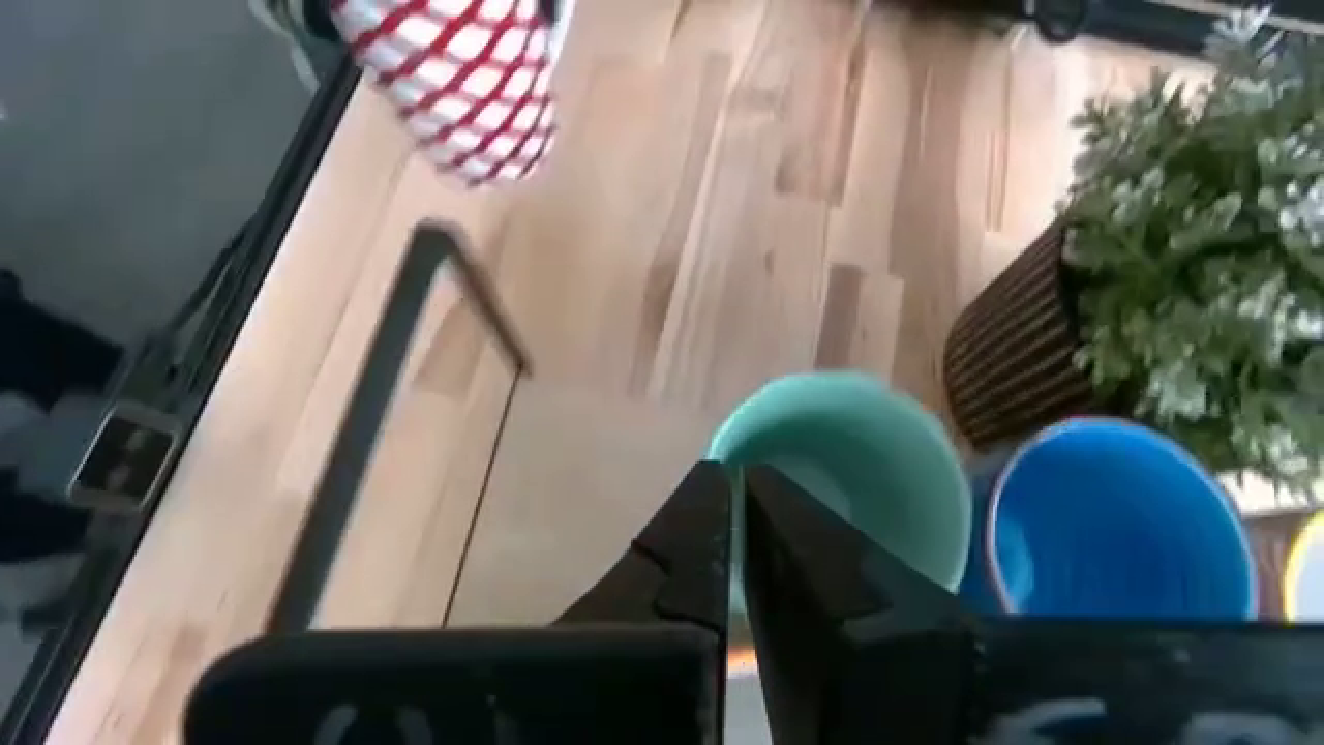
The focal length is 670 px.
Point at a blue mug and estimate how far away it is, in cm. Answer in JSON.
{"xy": [1105, 537], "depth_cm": 24.4}
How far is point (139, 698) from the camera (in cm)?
31.1
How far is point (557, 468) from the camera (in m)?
0.354
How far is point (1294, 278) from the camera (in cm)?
18.5
